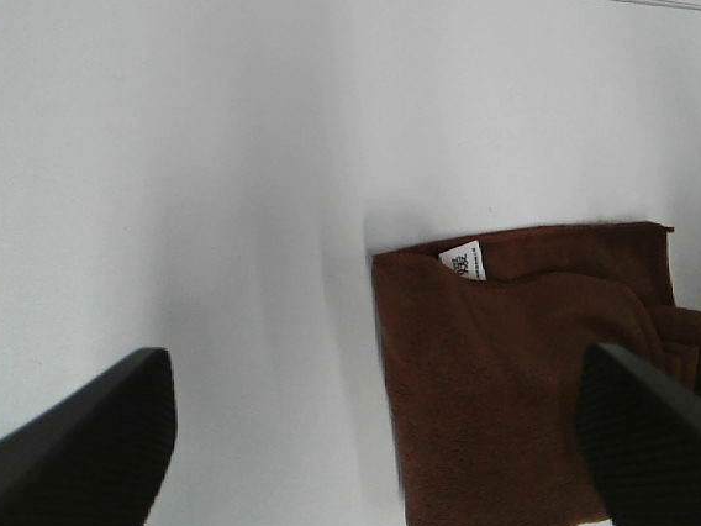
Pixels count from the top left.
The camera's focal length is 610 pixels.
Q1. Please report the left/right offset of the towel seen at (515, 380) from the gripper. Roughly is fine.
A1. right: 0.07 m

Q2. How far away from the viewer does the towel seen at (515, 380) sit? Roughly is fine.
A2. around 0.28 m

